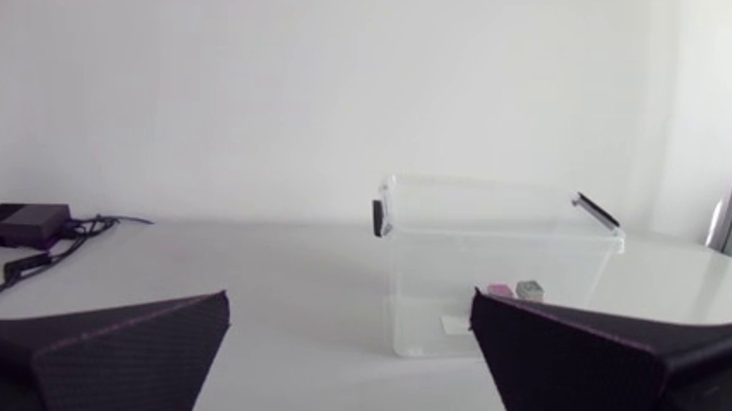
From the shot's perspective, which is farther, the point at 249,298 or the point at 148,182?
the point at 148,182

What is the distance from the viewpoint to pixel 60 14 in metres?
0.552

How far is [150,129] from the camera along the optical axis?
2.229 ft

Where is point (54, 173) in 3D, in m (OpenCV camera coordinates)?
(-0.707, -0.071, 0.674)

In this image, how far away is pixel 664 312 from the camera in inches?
20.37

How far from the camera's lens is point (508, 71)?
72.9 centimetres

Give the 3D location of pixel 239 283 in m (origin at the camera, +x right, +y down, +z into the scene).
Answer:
(-0.195, 0.121, 0.571)

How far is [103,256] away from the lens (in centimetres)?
59.4

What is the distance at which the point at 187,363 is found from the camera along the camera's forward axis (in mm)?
75

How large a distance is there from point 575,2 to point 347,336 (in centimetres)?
81.3

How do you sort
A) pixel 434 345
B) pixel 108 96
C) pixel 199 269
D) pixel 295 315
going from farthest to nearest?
pixel 108 96 → pixel 199 269 → pixel 295 315 → pixel 434 345

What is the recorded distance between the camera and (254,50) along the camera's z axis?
0.656 m

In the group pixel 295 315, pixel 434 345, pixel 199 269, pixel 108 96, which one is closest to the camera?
pixel 434 345

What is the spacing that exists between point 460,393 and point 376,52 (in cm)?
58.5

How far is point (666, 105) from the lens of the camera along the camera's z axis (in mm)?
805

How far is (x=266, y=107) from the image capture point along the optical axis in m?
0.700

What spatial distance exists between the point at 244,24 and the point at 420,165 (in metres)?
0.442

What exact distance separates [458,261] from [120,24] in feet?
2.410

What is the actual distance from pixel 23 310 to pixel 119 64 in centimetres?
49.6

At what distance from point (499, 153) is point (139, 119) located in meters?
0.750

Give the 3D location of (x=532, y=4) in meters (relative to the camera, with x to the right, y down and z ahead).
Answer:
(0.351, -0.418, 0.681)

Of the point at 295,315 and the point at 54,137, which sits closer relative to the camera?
the point at 295,315

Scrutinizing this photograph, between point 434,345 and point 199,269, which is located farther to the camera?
point 199,269
